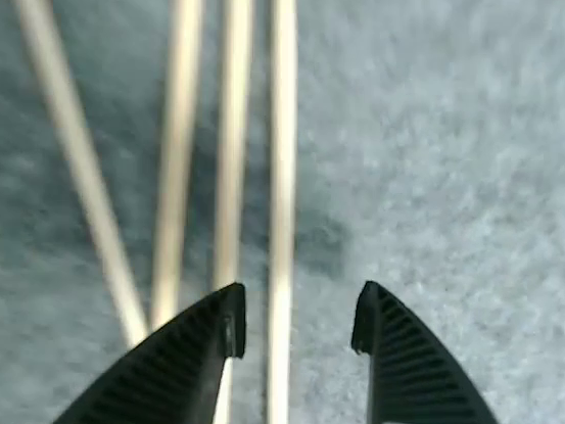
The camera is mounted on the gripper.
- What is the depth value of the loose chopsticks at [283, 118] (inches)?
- Looks like 5.0 in.
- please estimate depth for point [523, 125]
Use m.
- Estimated at 0.128 m.
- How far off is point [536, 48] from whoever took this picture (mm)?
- Close to 124 mm.
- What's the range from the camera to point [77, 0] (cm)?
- About 11.9 cm from the camera.
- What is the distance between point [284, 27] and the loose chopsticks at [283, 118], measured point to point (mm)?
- They're about 23 mm apart.
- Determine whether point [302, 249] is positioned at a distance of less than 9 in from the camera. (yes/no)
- Yes.
